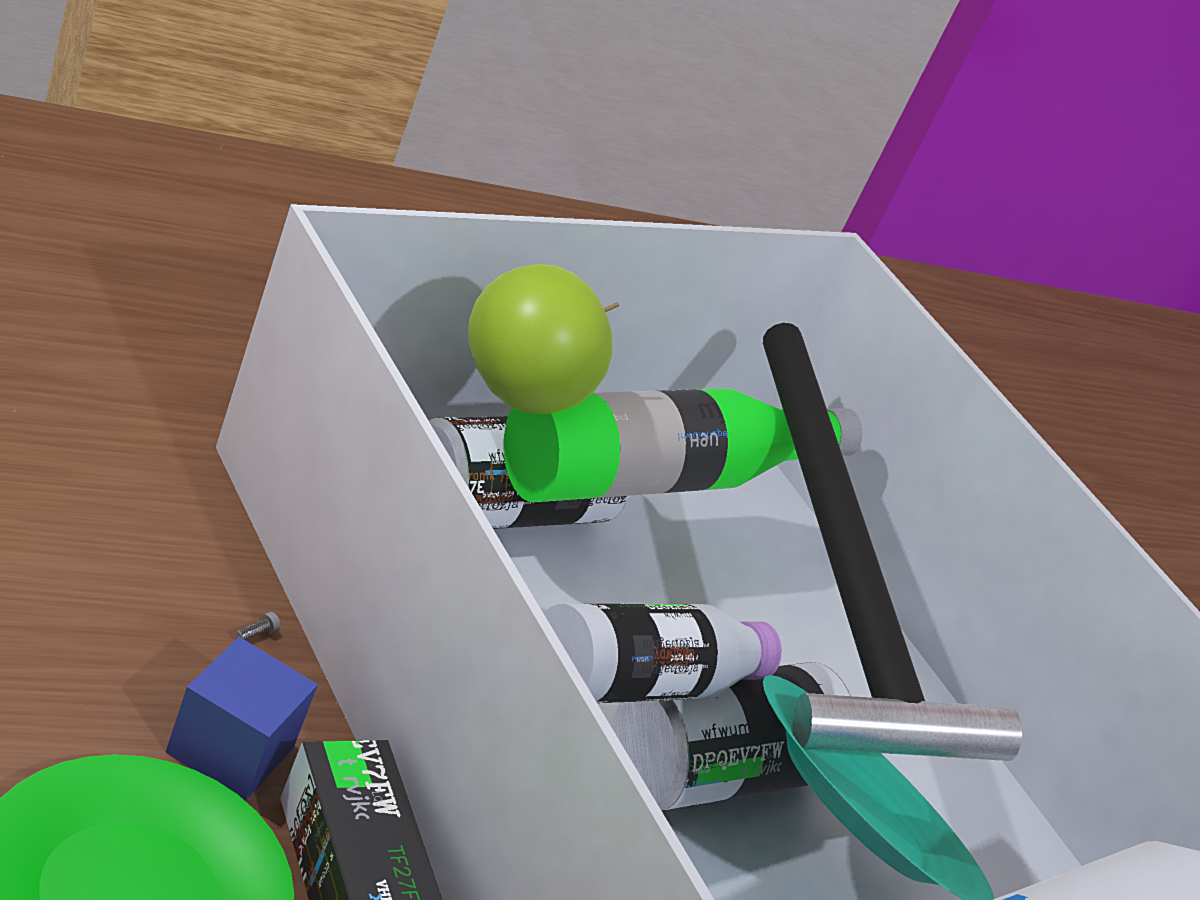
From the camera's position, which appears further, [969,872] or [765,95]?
[765,95]

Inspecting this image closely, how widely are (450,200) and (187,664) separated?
22.17 inches

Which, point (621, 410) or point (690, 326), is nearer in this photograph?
point (621, 410)

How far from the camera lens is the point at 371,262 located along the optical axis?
1029 millimetres

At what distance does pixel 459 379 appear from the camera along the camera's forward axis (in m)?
1.124

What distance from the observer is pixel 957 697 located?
1.136m

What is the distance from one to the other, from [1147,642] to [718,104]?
7.854ft

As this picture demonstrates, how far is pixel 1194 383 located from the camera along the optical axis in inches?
64.04

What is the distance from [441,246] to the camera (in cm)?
104.5

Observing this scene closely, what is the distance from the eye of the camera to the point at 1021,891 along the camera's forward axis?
2.697 ft

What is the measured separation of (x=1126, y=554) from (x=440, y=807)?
1.357ft

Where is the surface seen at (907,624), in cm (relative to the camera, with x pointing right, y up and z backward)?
(19.4, -11.0, -117.1)

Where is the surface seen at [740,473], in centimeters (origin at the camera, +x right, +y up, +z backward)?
(8.2, -1.4, -108.7)

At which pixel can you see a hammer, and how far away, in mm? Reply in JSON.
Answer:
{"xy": [868, 605], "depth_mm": 964}

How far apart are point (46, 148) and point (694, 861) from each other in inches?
26.37

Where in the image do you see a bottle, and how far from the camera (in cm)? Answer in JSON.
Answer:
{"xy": [662, 649], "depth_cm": 89.3}

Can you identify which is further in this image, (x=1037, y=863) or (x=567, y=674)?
(x=1037, y=863)

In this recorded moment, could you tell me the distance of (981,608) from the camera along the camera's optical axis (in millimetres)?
1118

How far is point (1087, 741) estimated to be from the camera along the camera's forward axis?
1052 millimetres
